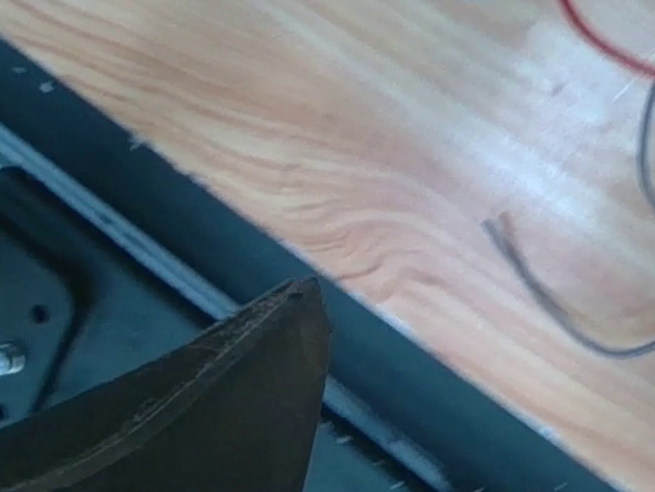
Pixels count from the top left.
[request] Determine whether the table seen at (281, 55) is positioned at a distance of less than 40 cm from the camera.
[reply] Yes
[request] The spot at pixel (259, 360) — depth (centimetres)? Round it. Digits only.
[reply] 12
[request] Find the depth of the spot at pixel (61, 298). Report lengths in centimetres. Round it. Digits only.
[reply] 30
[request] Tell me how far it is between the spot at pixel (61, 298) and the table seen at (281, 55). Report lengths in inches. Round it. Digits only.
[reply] 4
